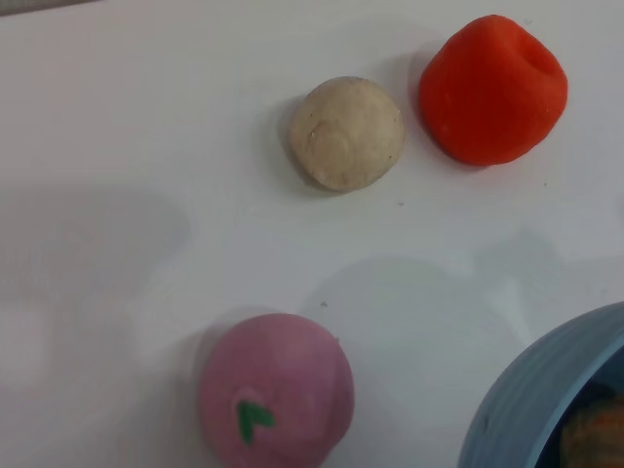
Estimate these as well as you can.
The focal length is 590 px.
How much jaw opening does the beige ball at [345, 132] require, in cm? About 5.7cm.
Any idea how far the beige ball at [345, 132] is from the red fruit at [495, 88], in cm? Estimated: 9.4cm.
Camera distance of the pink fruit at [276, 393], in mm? 219mm from the camera.
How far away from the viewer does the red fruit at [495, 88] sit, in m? 0.319m, roughly.
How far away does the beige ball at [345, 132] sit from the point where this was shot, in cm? 28.4cm from the camera.
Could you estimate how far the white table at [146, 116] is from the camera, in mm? The white table at [146, 116] sits about 298mm away.
